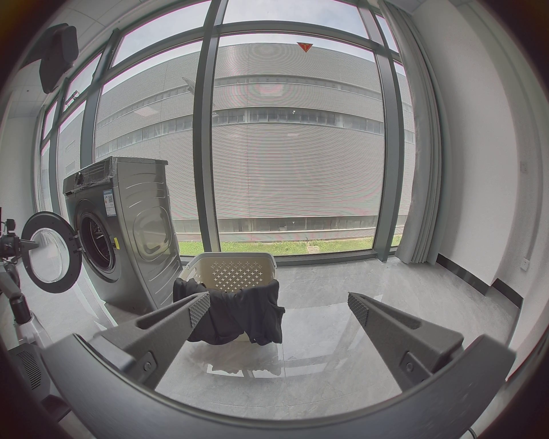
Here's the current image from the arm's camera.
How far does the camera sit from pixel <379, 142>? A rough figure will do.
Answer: 101 cm.
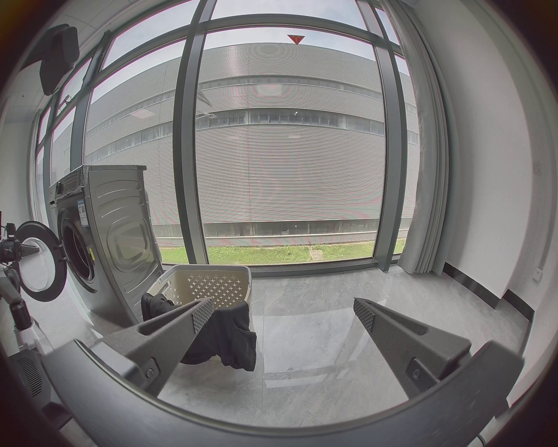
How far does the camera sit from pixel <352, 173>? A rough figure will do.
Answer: 100 cm.
